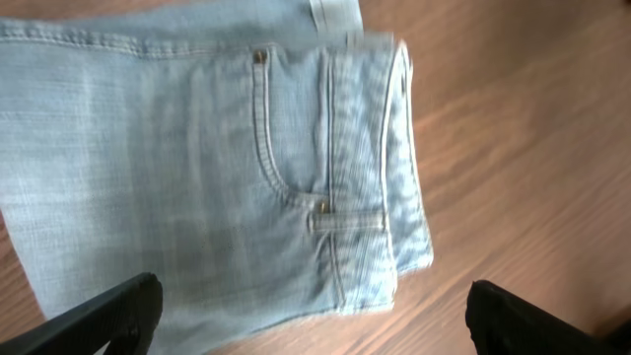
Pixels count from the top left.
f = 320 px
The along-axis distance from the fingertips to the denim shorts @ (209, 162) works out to one hundred fifty-four millimetres.
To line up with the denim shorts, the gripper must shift left.
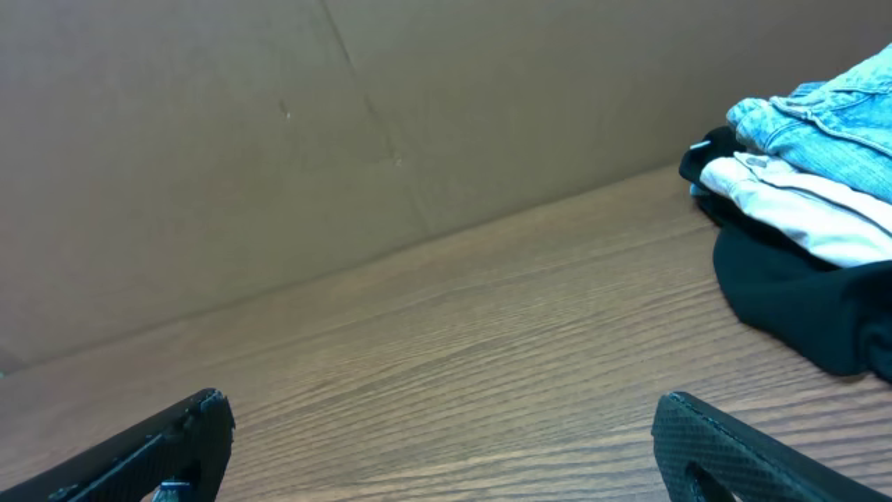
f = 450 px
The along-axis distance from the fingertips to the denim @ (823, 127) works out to two hundred ninety-six millimetres.
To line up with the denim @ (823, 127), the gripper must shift right.
